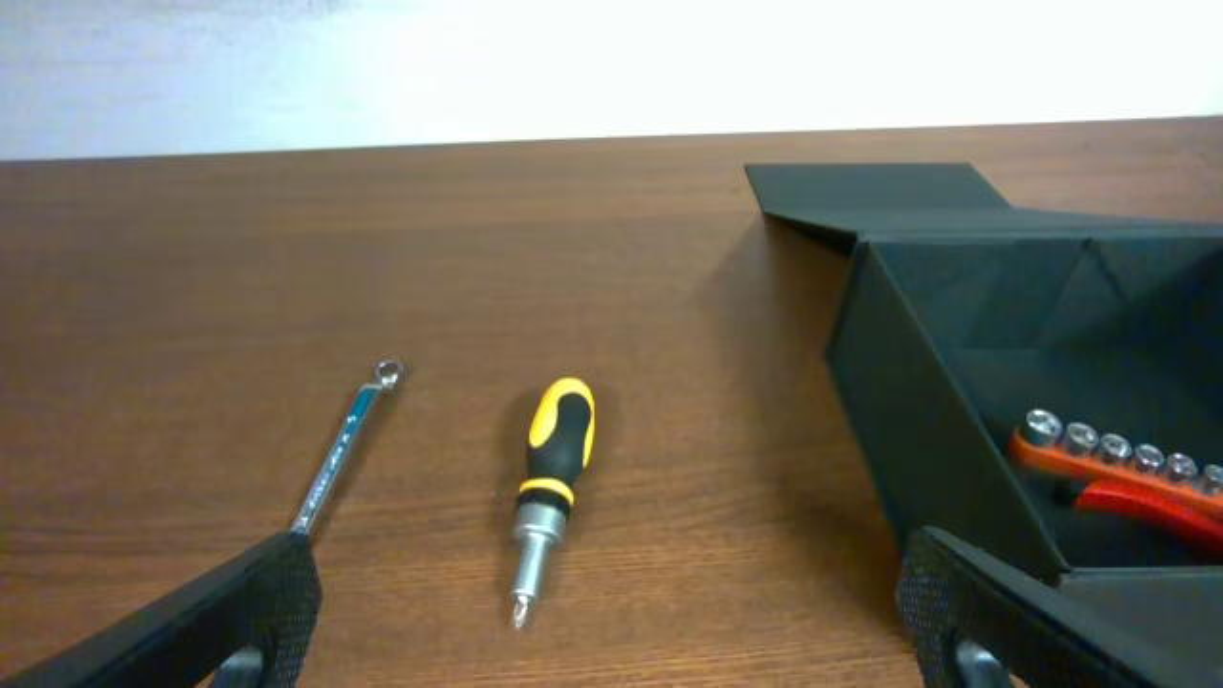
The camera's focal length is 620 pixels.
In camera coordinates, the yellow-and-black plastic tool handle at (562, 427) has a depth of 28.6 cm.
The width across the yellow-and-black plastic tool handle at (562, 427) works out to 2.7 cm.
